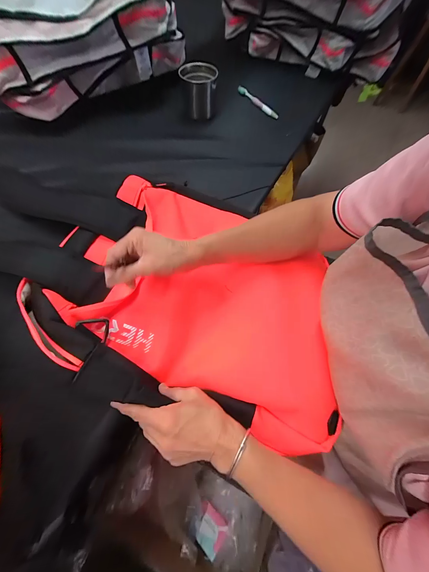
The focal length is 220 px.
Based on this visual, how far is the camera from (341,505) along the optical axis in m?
0.240

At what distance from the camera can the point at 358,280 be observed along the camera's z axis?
0.799ft

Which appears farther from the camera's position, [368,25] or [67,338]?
[368,25]

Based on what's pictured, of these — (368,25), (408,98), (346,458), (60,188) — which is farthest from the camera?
(408,98)

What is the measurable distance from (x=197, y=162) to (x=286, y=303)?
41.7cm

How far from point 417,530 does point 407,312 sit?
0.570 ft

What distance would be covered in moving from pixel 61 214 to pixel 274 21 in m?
1.057

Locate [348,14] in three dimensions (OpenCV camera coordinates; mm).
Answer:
(384, -775, 634)

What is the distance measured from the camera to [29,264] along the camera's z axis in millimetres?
367

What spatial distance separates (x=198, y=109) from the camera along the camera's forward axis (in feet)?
2.190

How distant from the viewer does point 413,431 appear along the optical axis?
0.595 feet

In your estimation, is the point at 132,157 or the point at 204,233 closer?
the point at 204,233

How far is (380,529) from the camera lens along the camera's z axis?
0.220 m

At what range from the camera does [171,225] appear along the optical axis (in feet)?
1.527

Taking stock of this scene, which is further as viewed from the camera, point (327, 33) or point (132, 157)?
point (327, 33)

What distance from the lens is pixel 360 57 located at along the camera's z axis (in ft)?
2.449

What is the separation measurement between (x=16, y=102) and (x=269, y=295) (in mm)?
755

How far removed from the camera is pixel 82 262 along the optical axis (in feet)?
1.278

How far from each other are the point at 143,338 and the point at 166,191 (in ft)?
0.993

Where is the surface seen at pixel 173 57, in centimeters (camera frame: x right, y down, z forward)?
(-13.0, -72.7, 70.7)

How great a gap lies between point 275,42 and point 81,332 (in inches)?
45.36

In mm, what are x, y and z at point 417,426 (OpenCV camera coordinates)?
(166, 115, 181)

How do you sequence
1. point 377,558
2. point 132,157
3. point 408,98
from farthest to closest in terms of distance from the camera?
1. point 408,98
2. point 132,157
3. point 377,558
